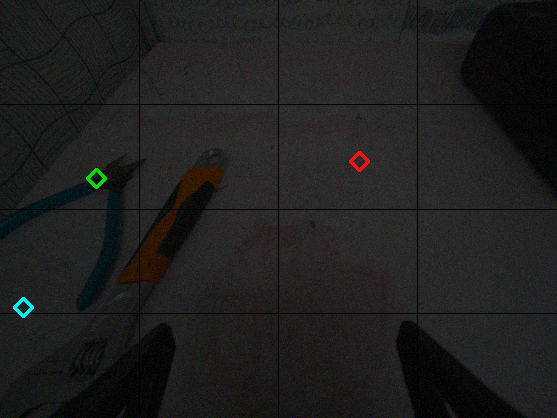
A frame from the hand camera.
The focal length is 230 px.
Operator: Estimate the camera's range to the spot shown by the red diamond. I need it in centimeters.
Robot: It's about 20.4 centimeters away.
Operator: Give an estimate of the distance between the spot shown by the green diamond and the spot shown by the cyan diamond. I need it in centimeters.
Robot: Around 9.6 centimeters, point to point.
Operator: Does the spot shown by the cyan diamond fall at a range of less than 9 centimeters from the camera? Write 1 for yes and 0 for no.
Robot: 0
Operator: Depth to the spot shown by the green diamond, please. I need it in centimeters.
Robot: About 20.4 centimeters.
